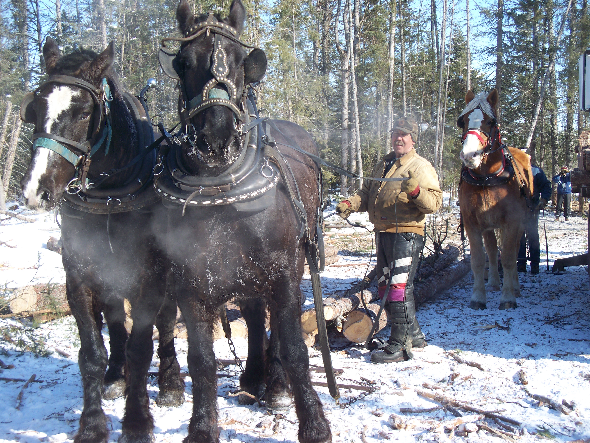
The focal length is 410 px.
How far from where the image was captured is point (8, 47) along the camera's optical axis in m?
16.8

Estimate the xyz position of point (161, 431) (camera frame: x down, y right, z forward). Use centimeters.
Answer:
(149, -95, 292)

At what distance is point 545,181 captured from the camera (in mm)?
7168

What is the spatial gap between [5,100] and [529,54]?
87.2ft

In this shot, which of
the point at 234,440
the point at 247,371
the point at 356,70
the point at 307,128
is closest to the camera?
the point at 234,440

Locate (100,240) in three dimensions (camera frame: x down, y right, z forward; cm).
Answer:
(13, -135, 286)

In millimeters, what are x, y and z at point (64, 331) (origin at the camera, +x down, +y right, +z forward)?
(1259, -2644, 4719)

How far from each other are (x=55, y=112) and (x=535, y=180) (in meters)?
7.33

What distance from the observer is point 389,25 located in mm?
22125

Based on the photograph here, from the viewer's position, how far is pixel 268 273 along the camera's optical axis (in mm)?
2445

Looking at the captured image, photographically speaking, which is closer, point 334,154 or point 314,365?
point 314,365

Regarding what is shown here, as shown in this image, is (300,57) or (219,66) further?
(300,57)

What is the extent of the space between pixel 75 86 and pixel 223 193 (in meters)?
1.20

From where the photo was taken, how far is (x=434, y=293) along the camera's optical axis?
19.7 ft

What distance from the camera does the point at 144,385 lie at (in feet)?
9.49

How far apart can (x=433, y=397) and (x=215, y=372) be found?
1734mm

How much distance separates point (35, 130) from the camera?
245cm

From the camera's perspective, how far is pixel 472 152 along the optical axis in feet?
16.3

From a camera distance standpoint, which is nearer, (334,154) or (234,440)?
(234,440)

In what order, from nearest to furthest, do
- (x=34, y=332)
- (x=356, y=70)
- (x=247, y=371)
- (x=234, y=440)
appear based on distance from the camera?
(x=234, y=440)
(x=247, y=371)
(x=34, y=332)
(x=356, y=70)

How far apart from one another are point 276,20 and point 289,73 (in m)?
4.67

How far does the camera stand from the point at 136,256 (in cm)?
290

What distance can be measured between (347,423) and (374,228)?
208cm
